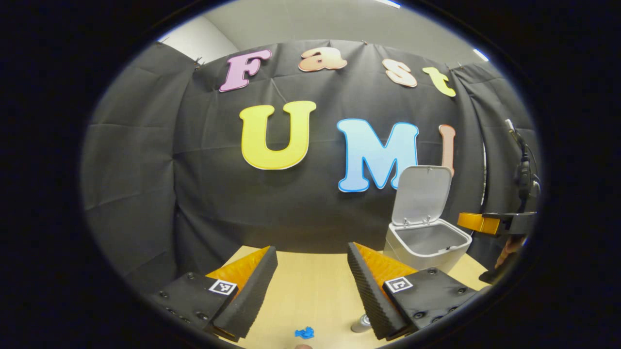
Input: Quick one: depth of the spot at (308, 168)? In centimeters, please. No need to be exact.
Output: Depth: 63 cm.
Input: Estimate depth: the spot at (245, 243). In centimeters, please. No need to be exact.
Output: That's 68 cm.
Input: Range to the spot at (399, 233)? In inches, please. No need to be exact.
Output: Roughly 16 in.
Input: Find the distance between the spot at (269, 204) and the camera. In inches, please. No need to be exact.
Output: About 25 in.
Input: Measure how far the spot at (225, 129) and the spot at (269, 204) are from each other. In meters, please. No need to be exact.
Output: I'd say 0.46 m.
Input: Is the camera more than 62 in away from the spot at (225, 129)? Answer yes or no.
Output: no
